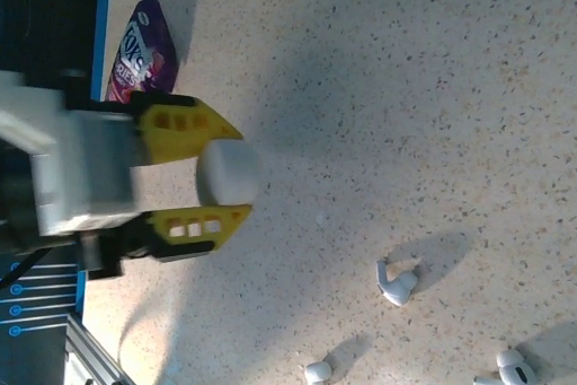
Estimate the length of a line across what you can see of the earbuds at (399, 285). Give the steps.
True size: about 2.3 cm
Endpoints: (377, 277), (412, 291)
Size in the image = sqrt((412 - 377)^2 + (291 - 277)^2) = 38 px
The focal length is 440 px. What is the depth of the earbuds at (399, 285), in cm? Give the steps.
Depth = focal length * true size / size in the image = 440 * 2.3 / 38 = 26.6 cm
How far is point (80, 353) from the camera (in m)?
0.735
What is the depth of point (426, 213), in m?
0.272
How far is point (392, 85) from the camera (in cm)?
28.6
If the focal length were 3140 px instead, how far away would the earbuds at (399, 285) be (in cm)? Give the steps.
Depth = focal length * true size / size in the image = 3140 * 2.3 / 38 = 190.1 cm
